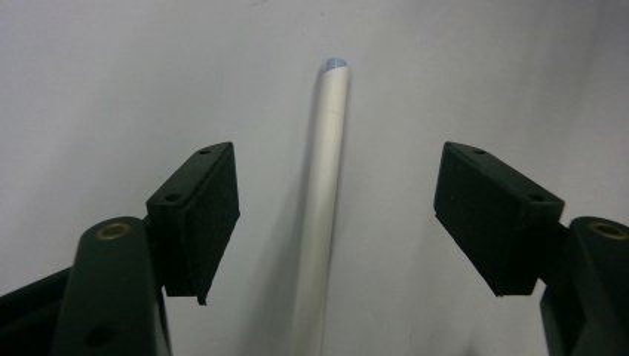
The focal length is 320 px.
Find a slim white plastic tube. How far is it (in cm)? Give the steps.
Location: (334, 77)
Edge pixels: (306, 206), (334, 208)
Size in pixels = sqrt((334 - 306)**2 + (208 - 206)**2) = 28 px
True size ~ 1.3 cm
Distance from the camera = focal length * true size / size in pixels = 320 * 1.3 / 28 = 14.9 cm
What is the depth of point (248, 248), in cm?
14.5
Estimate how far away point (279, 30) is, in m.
0.166
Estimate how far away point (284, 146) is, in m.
0.155
